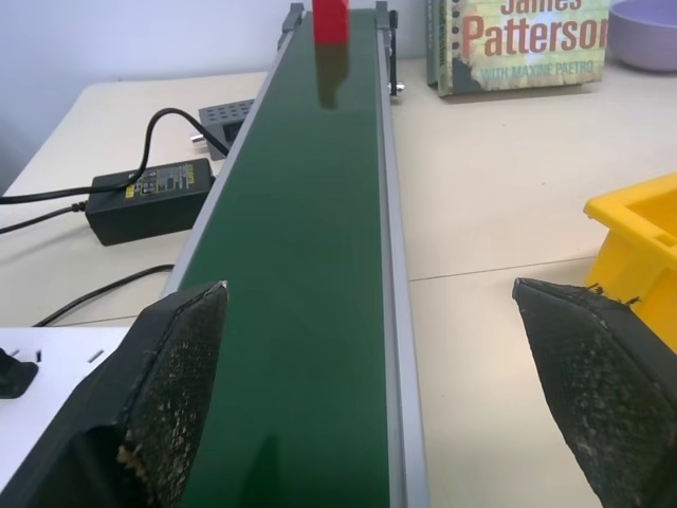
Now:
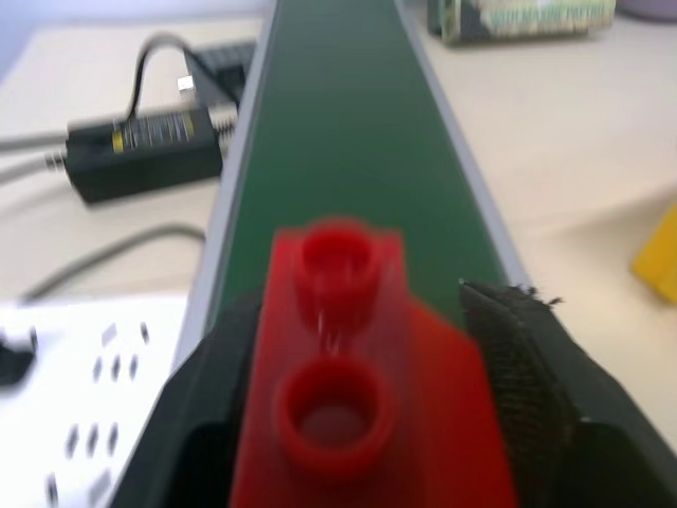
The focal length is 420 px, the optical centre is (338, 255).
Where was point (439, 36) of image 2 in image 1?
[436, 89]
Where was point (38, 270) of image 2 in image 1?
[54, 297]
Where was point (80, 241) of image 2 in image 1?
[91, 274]
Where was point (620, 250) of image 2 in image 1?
hidden
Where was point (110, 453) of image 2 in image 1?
hidden
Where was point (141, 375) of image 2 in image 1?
hidden
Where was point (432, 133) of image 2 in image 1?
[375, 193]
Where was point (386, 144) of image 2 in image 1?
[334, 202]
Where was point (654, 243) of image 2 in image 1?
hidden
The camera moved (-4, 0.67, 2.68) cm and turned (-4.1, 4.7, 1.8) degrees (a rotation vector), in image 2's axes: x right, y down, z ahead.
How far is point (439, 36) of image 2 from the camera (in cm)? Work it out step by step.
Same point in image 1: (436, 89)
Lens distortion: small
Without the rotation = (436, 89) rotated by (4.1, -4.7, -1.8) degrees = (397, 54)
Parallax in x = 397 − 439 = -42 px
Pixels from centre = 397 − 338 = 59 px
Depth = (focal length × move right − pixels from centre × move ahead) / parallax = (420 × (-4) − 59 × 2.68) / (-42) = (-1680 − 158.12) / (-42) = -1838.12 / (-42) = 43.8 cm
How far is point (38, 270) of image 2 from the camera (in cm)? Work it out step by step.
Same point in image 1: (54, 297)
Lens distortion: small
Without the rotation = (54, 297) rotated by (4.1, -4.7, -1.8) degrees = (4, 278)
Parallax in x = 4 − 38 = -34 px
Pixels from centre = 4 − 338 = -334 px
Depth = (focal length × move right − pixels from centre × move ahead) / parallax = (420 × (-4) − (-334) × 2.68) / (-34) = (-1680 − (-895.12)) / (-34) = -784.88 / (-34) = 23.1 cm
